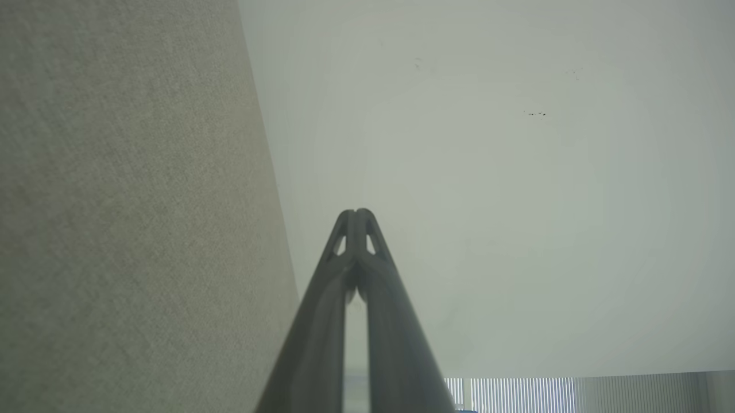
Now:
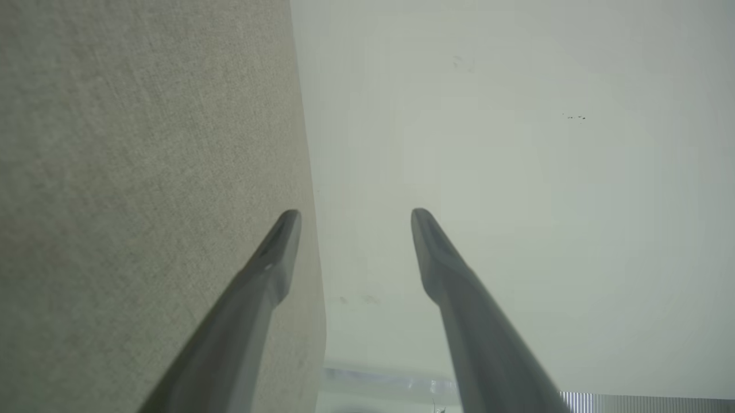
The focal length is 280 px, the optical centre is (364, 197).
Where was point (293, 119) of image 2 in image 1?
[244, 131]
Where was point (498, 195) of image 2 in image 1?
[469, 194]
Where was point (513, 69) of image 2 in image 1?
[475, 70]
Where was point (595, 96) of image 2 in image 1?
[556, 93]
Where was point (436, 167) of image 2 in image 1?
[406, 169]
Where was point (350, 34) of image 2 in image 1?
[310, 38]
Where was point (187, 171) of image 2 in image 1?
[106, 201]
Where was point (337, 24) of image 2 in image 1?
[296, 28]
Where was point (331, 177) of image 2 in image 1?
[301, 184]
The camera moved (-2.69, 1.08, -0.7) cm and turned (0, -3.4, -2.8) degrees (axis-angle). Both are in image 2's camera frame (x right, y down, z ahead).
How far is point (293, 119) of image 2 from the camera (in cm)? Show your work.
In image 1: (244, 131)
Lens distortion: small
Corrected for the turn = (244, 131) rotated by (0, 3.4, 2.8) degrees = (266, 127)
Shift in x = 266 − 293 = -27 px
Pixels from centre = 266 − 364 = -98 px
Depth = (focal length × move right − pixels from centre × move ahead) ÷ shift = (280 × (-2.69) − (-98) × (-0.7)) ÷ (-27) = (-753.2 − 68.6) ÷ (-27) = -821.8 ÷ (-27) = 30.4 cm
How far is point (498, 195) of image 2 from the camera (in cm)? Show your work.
In image 1: (469, 194)
Lens distortion: small
Corrected for the turn = (469, 194) rotated by (0, 3.4, 2.8) degrees = (488, 200)
Shift in x = 488 − 498 = -10 px
Pixels from centre = 488 − 364 = 124 px
Depth = (focal length × move right − pixels from centre × move ahead) ÷ shift = (280 × (-2.69) − 124 × (-0.7)) ÷ (-10) = (-753.2 − (-86.8)) ÷ (-10) = -666.4 ÷ (-10) = 66.6 cm
